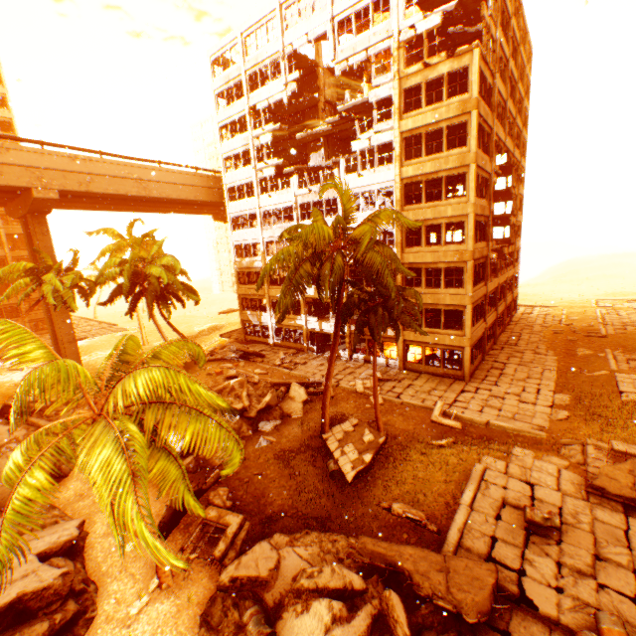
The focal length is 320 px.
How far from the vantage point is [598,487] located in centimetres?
1133

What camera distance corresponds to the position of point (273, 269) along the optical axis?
12.8m

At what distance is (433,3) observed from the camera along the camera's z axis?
23.1 metres

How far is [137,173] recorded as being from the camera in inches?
1187

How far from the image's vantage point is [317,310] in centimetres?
3641

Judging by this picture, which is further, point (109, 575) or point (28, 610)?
point (109, 575)

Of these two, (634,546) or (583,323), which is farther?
(583,323)

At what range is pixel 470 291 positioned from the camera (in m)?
21.6

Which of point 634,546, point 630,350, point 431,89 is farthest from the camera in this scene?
point 630,350

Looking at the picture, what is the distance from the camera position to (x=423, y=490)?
12492 mm

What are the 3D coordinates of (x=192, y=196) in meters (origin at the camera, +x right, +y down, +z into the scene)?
(-13.80, -13.36, 34.91)

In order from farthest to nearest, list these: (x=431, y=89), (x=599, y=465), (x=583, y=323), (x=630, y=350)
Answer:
1. (x=583, y=323)
2. (x=630, y=350)
3. (x=431, y=89)
4. (x=599, y=465)

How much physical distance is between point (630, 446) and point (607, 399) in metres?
6.42

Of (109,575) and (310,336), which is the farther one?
(310,336)

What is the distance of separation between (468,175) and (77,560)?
86.4ft

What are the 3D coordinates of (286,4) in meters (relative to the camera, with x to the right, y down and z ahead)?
(-2.52, -25.23, 25.59)

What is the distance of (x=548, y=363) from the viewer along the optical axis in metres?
25.3

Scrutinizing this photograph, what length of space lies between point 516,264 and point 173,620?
44.4m

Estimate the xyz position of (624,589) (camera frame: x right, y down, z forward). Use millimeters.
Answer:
(8119, 7198, 8422)

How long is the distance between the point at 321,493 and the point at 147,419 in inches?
378

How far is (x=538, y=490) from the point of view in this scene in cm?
1184

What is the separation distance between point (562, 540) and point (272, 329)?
2846 centimetres

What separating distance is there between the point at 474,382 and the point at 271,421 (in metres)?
14.7
